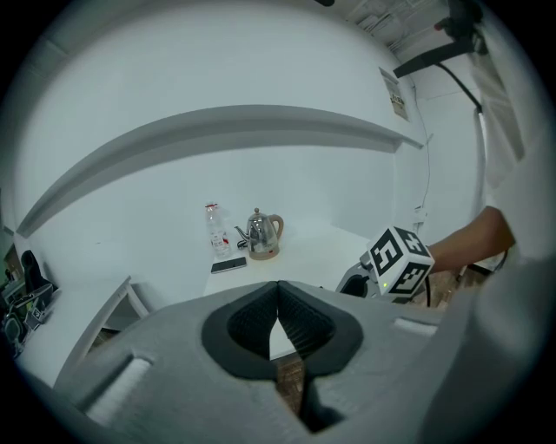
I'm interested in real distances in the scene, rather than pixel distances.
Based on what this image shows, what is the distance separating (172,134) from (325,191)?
3.089 ft

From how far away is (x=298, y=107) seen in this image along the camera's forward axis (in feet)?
1.65

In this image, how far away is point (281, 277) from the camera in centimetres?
46.6

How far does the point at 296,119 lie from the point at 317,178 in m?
0.37

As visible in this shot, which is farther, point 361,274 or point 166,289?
point 166,289

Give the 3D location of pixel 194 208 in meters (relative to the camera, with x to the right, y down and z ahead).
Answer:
(-0.446, -0.065, 0.621)

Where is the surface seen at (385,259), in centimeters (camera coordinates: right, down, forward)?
(14.3, 5.2, 14.3)

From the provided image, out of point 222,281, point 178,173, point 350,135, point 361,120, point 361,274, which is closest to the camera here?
point 361,274

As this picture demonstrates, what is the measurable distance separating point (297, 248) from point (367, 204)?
29.62 inches

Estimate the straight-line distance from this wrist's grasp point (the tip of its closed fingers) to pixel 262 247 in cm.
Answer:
49.0

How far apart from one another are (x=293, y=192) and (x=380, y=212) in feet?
2.97

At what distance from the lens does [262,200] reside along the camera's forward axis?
28.20 inches

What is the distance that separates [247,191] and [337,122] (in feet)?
2.35

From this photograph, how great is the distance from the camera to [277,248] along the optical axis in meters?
0.64

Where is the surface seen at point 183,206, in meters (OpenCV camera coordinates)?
(-0.500, -0.074, 0.601)

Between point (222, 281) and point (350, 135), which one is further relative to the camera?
point (350, 135)

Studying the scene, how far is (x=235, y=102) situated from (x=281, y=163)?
0.38 m

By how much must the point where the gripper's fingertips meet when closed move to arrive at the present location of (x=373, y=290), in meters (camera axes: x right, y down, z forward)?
(0.147, 0.061, 0.061)

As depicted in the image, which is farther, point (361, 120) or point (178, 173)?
point (361, 120)

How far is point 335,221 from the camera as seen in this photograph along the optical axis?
891 millimetres

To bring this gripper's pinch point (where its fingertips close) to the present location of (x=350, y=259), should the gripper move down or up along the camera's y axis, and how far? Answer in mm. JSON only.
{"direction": "down", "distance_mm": 110}

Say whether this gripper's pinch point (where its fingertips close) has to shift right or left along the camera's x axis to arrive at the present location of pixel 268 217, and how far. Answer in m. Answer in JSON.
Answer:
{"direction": "left", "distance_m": 0.055}

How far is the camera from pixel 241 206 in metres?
0.69

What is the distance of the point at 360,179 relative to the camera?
87.4 centimetres

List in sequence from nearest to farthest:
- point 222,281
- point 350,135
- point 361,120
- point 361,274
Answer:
point 361,274, point 222,281, point 361,120, point 350,135

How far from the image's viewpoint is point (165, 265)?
63.0 cm

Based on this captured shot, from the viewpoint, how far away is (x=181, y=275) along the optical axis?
0.67 meters
